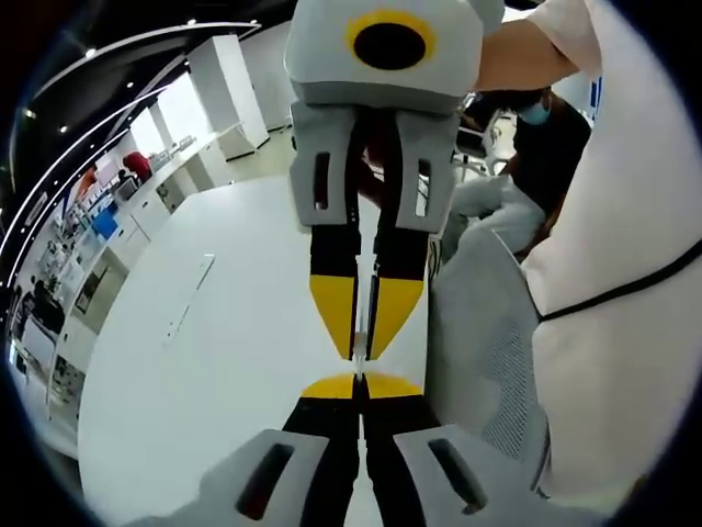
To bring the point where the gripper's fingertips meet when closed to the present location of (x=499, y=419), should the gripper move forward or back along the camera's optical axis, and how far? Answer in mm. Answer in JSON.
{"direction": "forward", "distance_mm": 57}

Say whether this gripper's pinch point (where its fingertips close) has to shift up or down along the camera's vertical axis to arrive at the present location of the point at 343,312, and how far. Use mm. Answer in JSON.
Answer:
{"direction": "up", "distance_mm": 28}

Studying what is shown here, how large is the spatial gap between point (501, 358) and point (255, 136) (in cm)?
445.8

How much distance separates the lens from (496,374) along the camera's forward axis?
0.22 metres

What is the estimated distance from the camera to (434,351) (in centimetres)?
34.8

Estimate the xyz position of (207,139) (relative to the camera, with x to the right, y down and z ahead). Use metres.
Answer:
(-2.166, -1.790, 2.516)

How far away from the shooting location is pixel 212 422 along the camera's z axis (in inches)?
11.48

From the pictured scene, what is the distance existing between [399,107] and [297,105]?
4.8 cm

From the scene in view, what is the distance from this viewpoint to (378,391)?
8.7 cm

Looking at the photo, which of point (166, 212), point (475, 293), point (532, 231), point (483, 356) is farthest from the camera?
point (166, 212)

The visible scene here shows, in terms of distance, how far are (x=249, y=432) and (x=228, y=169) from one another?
3.41 meters

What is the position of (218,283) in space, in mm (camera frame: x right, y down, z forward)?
(-352, 53, 517)

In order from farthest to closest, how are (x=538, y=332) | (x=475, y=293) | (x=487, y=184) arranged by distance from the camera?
(x=487, y=184) → (x=475, y=293) → (x=538, y=332)

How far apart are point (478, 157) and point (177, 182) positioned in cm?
348.2

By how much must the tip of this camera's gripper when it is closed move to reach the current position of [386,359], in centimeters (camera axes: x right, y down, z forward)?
(5.1, 10.4, 22.3)

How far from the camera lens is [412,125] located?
92 millimetres

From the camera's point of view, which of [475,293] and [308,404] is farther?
[475,293]

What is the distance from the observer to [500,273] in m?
0.26

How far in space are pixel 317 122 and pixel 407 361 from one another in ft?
1.13

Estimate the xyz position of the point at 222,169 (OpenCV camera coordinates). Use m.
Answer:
(-1.857, -1.288, 2.631)

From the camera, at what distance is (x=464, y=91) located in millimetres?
68

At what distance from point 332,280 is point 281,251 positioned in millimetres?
483

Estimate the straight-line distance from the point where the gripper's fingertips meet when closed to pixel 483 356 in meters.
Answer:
0.22

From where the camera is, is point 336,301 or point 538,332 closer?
point 336,301

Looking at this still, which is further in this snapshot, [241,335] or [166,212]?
[166,212]

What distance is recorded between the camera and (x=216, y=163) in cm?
250.3

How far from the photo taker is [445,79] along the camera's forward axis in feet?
0.21
